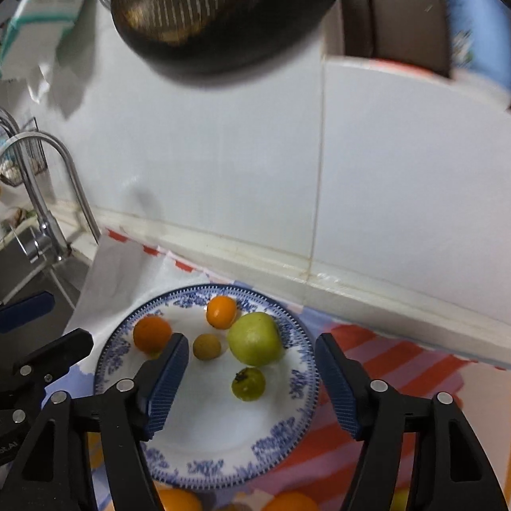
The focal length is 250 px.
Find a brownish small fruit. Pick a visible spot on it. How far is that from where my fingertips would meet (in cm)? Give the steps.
Where the fingertips would meet: at (253, 338), depth: about 12.9 cm
Brownish small fruit: at (206, 346), depth: about 21.8 cm
Forward = object depth - fingertip depth = 21.8 - 12.9 = 8.9 cm
Right of the fingertips: about -4.3 cm
Down from the fingertips: about 3.4 cm
Straight-line distance = sqrt(forward^2 + right^2 + down^2) = sqrt(8.9^2 + (-4.3)^2 + 3.4^2) = 10.5 cm
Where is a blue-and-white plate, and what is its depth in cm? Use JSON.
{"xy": [208, 446], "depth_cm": 16.0}
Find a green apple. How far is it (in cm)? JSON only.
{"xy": [255, 339], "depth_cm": 19.7}
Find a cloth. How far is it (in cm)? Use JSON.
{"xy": [427, 374], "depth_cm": 18.5}
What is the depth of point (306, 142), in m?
0.170
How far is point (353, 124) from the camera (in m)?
0.143
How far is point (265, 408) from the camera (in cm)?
18.4
